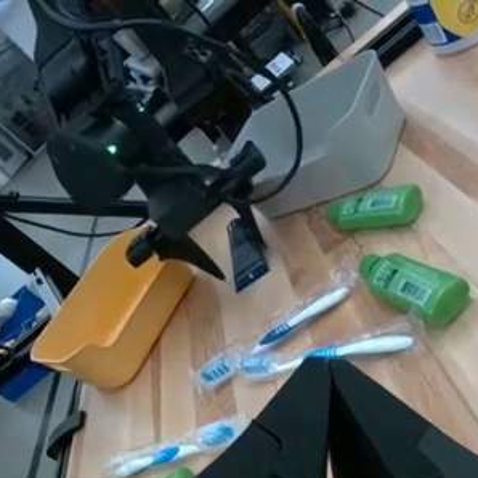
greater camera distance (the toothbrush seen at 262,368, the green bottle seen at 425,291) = The toothbrush
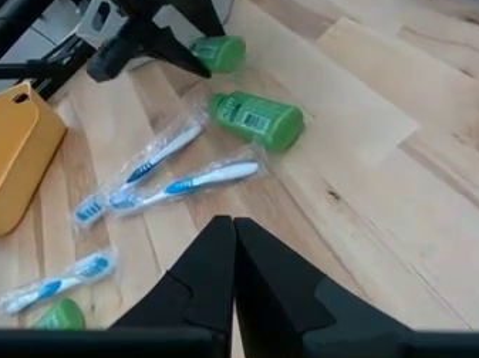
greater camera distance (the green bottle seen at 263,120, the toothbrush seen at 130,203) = The toothbrush
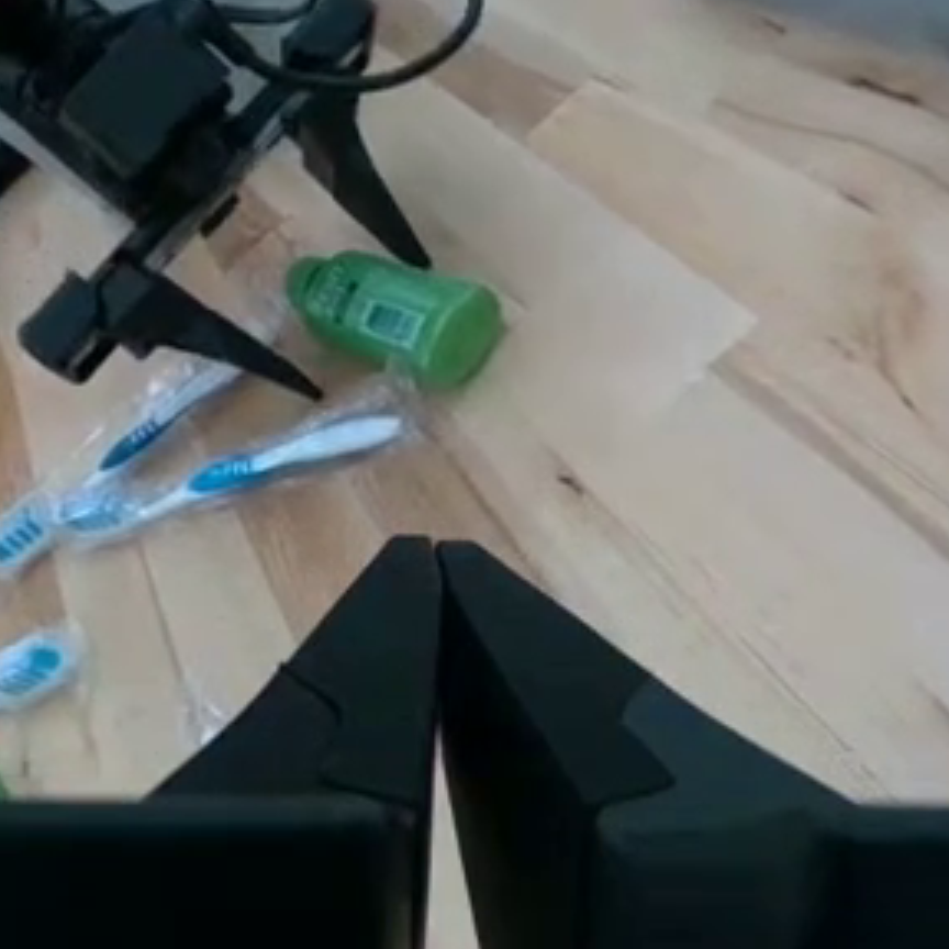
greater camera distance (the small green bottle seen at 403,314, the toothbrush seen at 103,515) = The toothbrush
